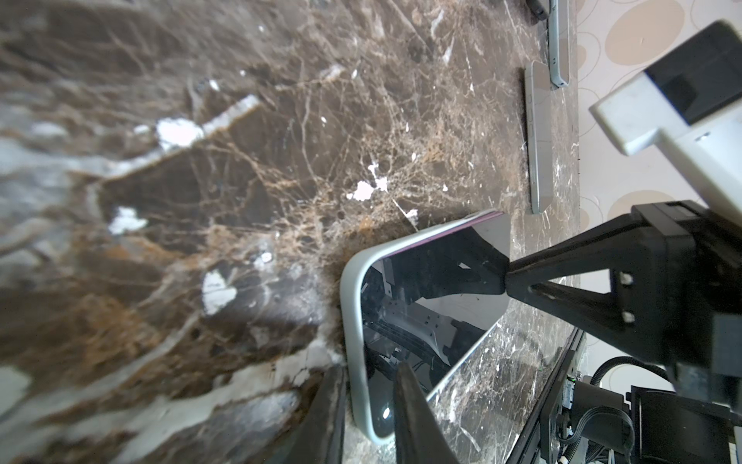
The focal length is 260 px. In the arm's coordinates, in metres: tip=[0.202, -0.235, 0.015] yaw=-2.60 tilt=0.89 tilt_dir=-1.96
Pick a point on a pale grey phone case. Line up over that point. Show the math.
Pale grey phone case: at (353, 321)
Where the gripper would land: (365, 382)
Error right in the image ≈ -0.005 m
Error up in the image ≈ 0.021 m
Image right, in the arm's axes = (cos(yaw), sin(yaw)) = (cos(-2.60), sin(-2.60)) = (-0.857, -0.516)
Image up, in the arm's axes = (-sin(yaw), cos(yaw)) = (0.516, -0.857)
Move = error right × image right + error up × image up = -0.005 × (-0.857, -0.516) + 0.021 × (0.516, -0.857) = (0.015, -0.015) m
Target = tip + move = (0.202, -0.235) + (0.015, -0.015) = (0.217, -0.250) m
Distance to move = √(0.015² + (-0.015)²) = 0.021 m
Lined up before the move (within 0.02 m)? 0.021 ≥ 0.02, so no
